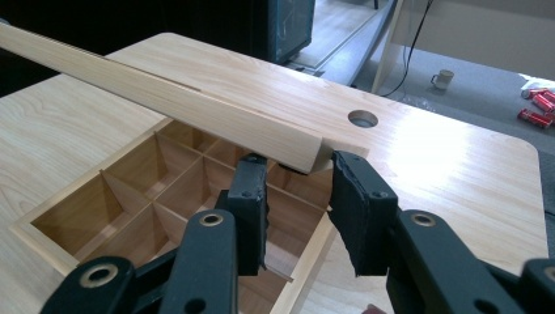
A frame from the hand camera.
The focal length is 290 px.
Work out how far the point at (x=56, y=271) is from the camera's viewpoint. Approx. 0.28 m
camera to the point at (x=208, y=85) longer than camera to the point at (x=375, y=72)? No
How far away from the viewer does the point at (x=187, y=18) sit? Approx. 1.55 m
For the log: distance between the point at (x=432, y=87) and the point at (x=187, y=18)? Approx. 1.56 m
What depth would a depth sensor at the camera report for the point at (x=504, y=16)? Approx. 1.23 m
